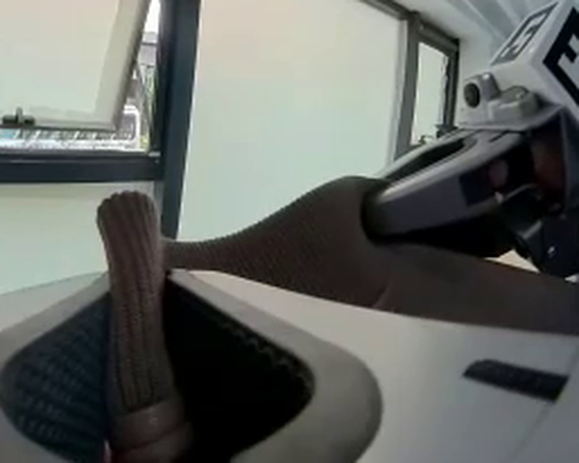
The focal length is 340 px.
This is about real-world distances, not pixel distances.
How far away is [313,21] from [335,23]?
17.8 cm

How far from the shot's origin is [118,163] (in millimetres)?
951

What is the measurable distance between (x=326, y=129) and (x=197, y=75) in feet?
2.703

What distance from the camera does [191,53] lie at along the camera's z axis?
93.1 centimetres

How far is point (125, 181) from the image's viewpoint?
999mm

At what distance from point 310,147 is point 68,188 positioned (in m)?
1.147

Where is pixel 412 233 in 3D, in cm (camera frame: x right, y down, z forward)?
(6.9, 0.3, 20.7)

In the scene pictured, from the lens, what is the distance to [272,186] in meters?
1.587

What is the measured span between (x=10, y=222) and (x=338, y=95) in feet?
5.174

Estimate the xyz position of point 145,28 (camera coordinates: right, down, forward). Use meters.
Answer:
(-0.461, -0.692, 0.961)

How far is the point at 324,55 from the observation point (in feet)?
5.099

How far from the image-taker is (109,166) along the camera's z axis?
934 millimetres

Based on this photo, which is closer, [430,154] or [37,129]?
[430,154]

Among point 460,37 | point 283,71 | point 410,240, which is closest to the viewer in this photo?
point 410,240

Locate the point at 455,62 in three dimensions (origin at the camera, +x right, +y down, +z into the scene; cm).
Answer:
(143.4, -123.4, 265.8)

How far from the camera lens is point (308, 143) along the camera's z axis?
1673 millimetres

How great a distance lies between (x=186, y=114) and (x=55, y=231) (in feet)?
1.905

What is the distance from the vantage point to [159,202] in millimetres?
1078

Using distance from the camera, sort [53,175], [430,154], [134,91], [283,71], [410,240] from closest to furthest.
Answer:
[410,240] → [430,154] → [53,175] → [134,91] → [283,71]

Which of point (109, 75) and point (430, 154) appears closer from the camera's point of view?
point (430, 154)

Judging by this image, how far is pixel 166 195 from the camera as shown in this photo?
3.510ft

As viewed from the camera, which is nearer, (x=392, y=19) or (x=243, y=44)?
(x=243, y=44)

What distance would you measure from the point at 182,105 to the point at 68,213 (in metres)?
0.513
